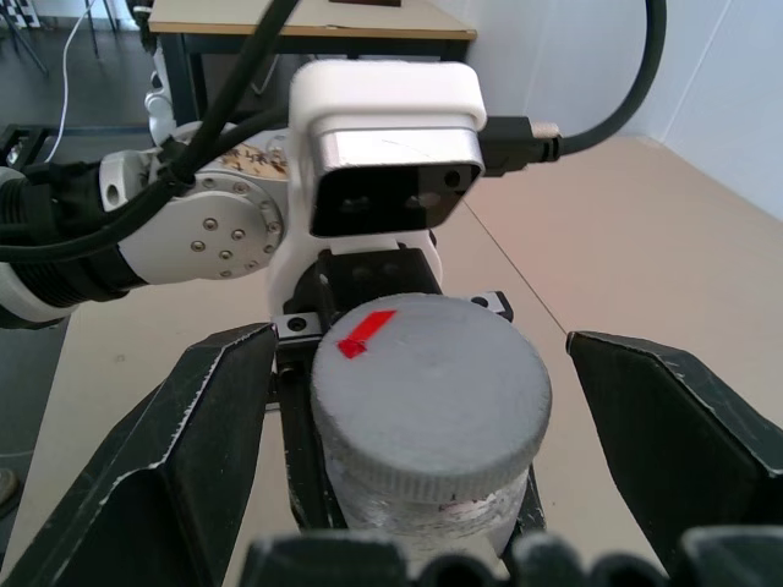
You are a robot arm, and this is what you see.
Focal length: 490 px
Input: Please work out how wide the lid near (428,398) is. Answer in cm. Tell me briefly.
Output: It's about 4.4 centimeters across.
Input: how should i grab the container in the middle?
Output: close the jaws gently around its sides and keep it upright.
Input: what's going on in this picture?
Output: a white robot arm with a camera on it is holding a clear container with a grey lid above a light tabletop, with another gripper's dark jaws open in front of it.
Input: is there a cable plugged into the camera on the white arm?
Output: yes, a black cable is plugged into its side.
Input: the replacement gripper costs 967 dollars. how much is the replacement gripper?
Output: it costs 967 dollars.
